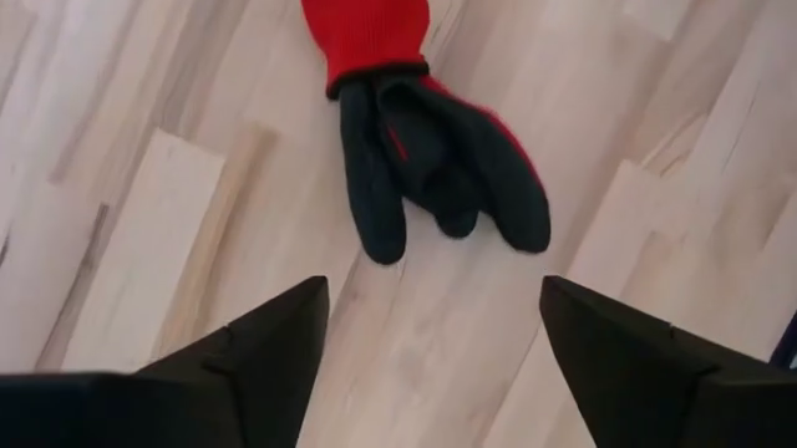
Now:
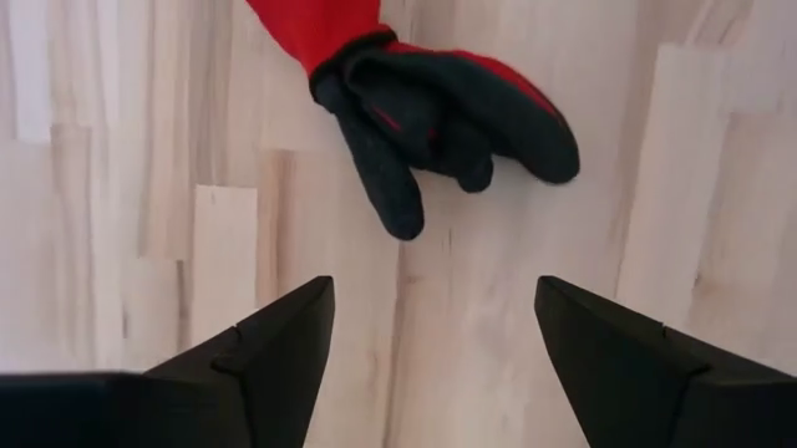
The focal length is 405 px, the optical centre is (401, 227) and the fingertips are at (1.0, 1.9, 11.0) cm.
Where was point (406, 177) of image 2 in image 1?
[397, 204]
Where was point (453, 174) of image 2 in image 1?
[437, 215]
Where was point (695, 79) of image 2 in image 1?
[637, 196]
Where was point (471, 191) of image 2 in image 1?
[451, 235]
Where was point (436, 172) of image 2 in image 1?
[418, 205]
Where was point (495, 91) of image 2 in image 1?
[506, 159]
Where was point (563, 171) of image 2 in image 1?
[534, 247]
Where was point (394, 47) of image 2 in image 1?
[430, 83]
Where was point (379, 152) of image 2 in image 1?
[376, 171]
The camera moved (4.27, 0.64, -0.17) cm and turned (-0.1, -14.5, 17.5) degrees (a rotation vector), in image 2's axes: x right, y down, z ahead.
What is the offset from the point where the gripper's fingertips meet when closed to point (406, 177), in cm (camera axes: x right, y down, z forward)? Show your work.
Same point in image 1: (397, 204)
Lens distortion: small
With the camera's turn undone = (397, 204) rotated by (0.1, 14.5, -17.5) degrees = (493, 189)
Parallax in x = 493 - 406 = 87 px
Pixels from centre = 493 - 401 = 92 px
Depth = (focal length * move right - pixels from centre * move ahead) / parallax = (405 * 4.27 - 92 * (-0.17)) / 87 = (1729.35 - (-15.64)) / 87 = 1744.99 / 87 = 20.1 cm
Right of the camera = (x - centre x) * depth / focal length = (406 - 401) * 20.1 / 405 = 0.2 cm
Down from the camera = (y - centre y) * depth / focal length = (177 - 227) * 20.1 / 405 = -2.5 cm
From the fingertips = (right, down, depth) - fingertips = (0.2, -2.5, 20.1) - (1.0, 1.9, 11.0) = (-0.8, -4.4, 9.1) cm
If I closed now, would that point be between the fingertips? no
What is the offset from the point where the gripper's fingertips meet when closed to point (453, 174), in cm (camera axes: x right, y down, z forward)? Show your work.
Same point in image 1: (437, 215)
Lens distortion: small
With the camera's turn undone = (437, 215) rotated by (0.1, 14.5, -17.5) degrees = (538, 187)
Parallax in x = 538 - 453 = 85 px
Pixels from centre = 538 - 401 = 137 px
Depth = (focal length * move right - pixels from centre * move ahead) / parallax = (405 * 4.27 - 137 * (-0.17)) / 85 = (1729.35 - (-23.29)) / 85 = 1752.64 / 85 = 20.6 cm
Right of the camera = (x - centre x) * depth / focal length = (453 - 401) * 20.6 / 405 = 2.6 cm
Down from the camera = (y - centre y) * depth / focal length = (174 - 227) * 20.6 / 405 = -2.7 cm
From the fingertips = (right, down, depth) - fingertips = (2.6, -2.7, 20.6) - (1.0, 1.9, 11.0) = (1.6, -4.6, 9.6) cm
If I closed now, would that point be between the fingertips? no
